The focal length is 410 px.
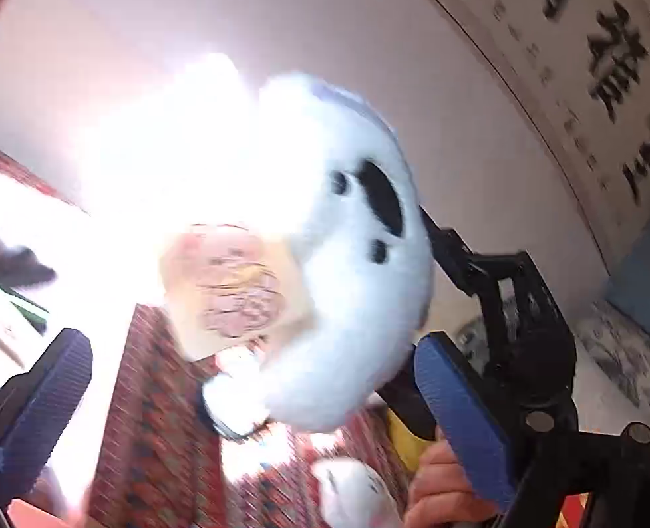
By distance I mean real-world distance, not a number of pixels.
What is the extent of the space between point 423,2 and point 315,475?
2.973 ft

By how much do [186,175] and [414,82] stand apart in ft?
1.685

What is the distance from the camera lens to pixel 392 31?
0.724 metres

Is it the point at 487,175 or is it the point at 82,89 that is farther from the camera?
the point at 487,175

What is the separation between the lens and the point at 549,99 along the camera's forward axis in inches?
33.40

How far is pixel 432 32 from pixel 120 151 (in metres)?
0.696

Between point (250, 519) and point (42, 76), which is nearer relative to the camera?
point (250, 519)

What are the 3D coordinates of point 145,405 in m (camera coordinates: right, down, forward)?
(-0.217, 0.186, 0.461)

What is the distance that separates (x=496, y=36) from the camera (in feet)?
2.473

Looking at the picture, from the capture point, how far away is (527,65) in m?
0.797

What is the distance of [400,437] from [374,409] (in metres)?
0.103

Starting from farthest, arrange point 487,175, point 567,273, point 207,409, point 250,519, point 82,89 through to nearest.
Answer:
1. point 567,273
2. point 487,175
3. point 82,89
4. point 207,409
5. point 250,519

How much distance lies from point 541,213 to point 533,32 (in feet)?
1.537

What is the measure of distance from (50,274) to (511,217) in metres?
1.007

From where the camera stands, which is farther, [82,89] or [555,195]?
[555,195]

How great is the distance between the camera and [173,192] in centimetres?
79.6

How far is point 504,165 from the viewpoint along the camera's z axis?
0.916m

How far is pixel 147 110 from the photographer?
2.312 feet

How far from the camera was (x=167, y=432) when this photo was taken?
0.459m

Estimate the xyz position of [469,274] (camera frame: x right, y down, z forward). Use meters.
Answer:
(0.082, 0.008, 0.223)

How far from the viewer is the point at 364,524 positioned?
0.539 meters

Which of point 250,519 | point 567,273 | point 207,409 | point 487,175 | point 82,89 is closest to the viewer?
point 250,519

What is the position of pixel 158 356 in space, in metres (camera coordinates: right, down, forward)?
(-0.236, 0.139, 0.551)
